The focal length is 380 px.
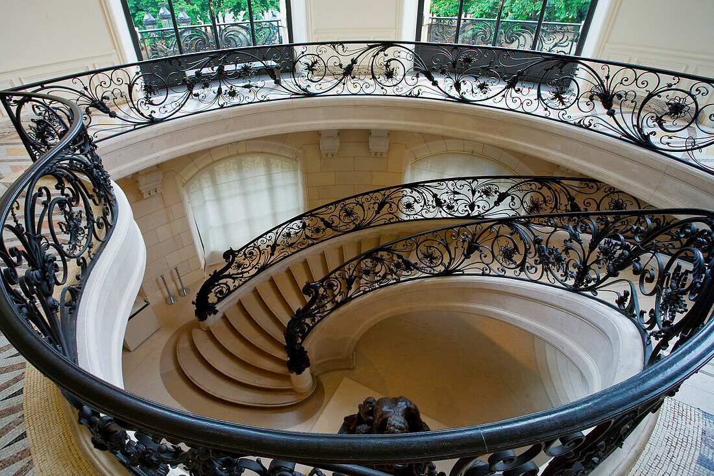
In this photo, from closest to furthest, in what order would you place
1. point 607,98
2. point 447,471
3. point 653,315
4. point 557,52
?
point 653,315, point 607,98, point 447,471, point 557,52

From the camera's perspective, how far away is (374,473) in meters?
1.30

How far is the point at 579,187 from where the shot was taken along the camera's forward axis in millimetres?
7461

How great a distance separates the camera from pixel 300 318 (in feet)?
19.4

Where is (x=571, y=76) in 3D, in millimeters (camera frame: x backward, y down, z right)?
(-5406, -2306, 3074)

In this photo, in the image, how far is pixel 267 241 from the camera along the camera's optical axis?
8102 millimetres

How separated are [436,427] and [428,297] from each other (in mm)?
2724

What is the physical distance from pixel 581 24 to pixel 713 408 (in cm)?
748

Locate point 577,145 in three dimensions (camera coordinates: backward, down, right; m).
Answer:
(-5.44, -1.33, 3.18)

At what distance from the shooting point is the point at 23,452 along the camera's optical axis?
1.97m

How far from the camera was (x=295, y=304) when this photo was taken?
7.68 metres

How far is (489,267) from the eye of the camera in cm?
525

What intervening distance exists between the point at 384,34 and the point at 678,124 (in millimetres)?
5388

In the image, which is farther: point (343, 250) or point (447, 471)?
point (343, 250)

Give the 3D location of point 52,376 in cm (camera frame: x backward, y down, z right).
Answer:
(-135, 50, -109)

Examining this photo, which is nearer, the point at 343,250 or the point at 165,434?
the point at 165,434

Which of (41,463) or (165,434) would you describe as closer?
(165,434)

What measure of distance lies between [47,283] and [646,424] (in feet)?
11.8

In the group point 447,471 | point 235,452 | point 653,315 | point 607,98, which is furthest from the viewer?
point 447,471

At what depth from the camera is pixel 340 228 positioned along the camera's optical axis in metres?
8.38

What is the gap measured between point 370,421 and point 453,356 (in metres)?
4.61

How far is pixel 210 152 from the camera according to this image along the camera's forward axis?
8016 millimetres

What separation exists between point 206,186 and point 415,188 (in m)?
4.69
